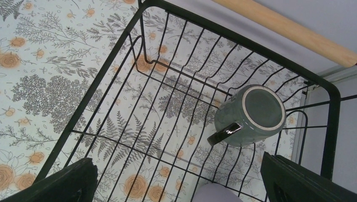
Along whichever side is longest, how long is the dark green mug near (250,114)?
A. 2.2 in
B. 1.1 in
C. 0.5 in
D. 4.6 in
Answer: D
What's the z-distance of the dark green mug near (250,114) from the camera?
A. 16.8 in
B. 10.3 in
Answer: B
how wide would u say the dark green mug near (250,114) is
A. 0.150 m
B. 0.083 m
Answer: B
